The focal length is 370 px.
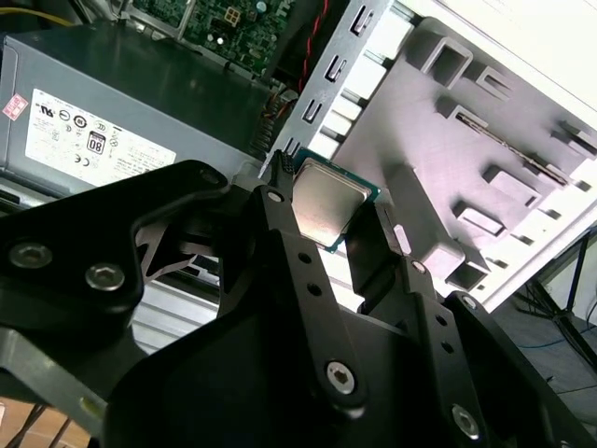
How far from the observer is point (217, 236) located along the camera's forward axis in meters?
0.11

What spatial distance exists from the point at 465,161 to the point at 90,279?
371mm

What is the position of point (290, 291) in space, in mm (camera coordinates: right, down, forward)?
(-1, 15, 78)

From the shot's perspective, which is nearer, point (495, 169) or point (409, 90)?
point (409, 90)

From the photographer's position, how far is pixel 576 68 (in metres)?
0.32

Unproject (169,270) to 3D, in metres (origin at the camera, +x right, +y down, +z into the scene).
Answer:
(-0.038, 0.014, 0.108)

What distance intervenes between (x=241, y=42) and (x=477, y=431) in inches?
12.28

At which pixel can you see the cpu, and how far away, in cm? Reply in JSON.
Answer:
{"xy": [326, 208], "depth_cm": 15.5}

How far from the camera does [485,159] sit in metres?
0.36

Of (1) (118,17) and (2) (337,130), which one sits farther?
(2) (337,130)

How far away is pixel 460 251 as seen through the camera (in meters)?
0.26

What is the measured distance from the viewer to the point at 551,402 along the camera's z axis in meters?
0.09

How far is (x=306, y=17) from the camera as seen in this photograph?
168mm

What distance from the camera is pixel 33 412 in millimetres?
527

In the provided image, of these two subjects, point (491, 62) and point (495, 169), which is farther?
point (495, 169)

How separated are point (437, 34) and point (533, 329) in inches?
74.15

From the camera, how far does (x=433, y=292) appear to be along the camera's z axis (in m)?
0.11

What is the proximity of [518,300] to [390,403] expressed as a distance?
6.071 ft
